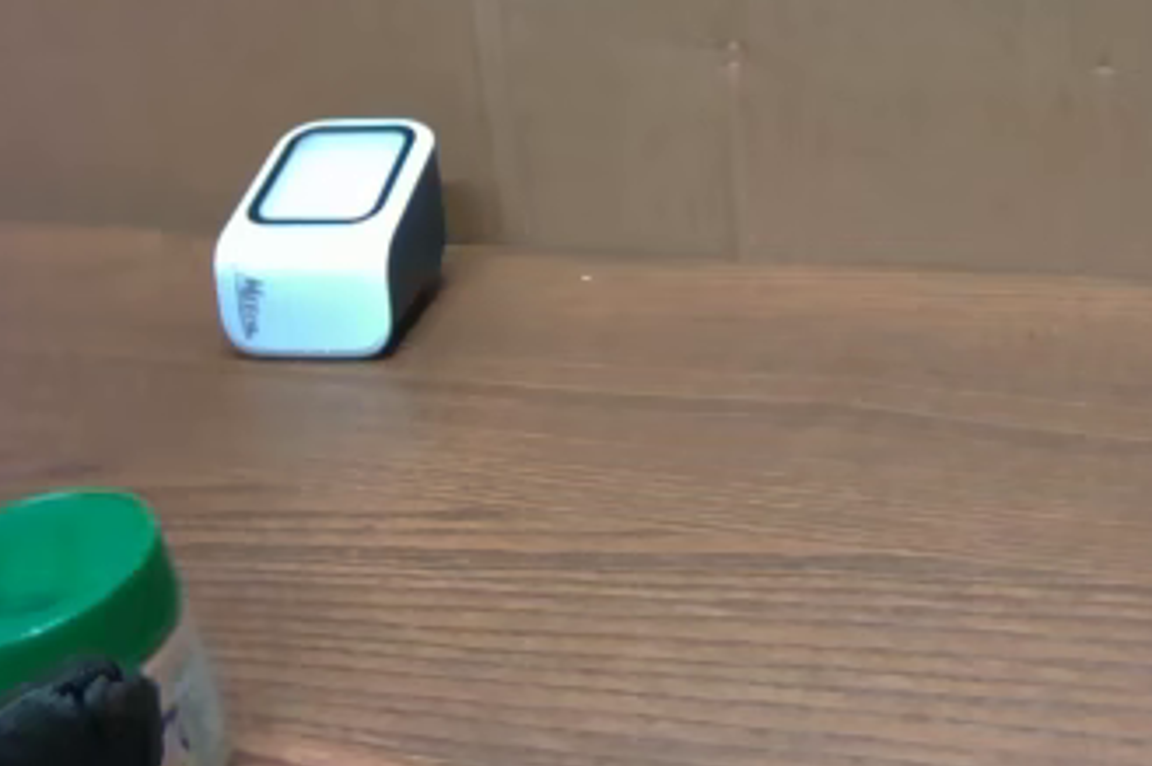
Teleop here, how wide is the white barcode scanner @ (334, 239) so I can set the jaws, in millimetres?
Roughly 109 millimetres.
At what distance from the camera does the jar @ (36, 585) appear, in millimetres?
Roughly 279 millimetres.
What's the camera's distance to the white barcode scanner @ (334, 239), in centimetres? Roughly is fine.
Roughly 55 centimetres.
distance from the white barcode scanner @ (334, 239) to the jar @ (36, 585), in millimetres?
Roughly 290 millimetres.
